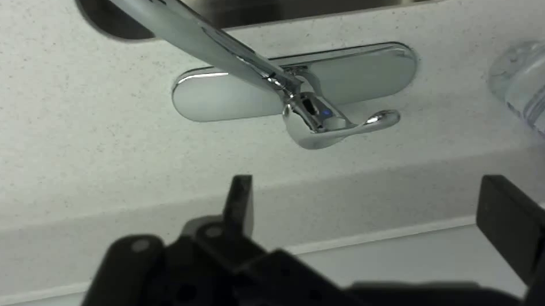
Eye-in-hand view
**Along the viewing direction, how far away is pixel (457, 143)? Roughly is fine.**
0.53 metres

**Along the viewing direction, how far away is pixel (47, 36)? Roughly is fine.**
0.38 metres

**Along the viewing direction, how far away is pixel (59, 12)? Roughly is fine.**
0.37 metres

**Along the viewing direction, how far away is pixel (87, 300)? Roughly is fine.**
0.09 metres

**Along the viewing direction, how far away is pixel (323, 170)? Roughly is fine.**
0.52 metres

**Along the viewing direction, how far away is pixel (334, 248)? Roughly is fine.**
0.51 metres

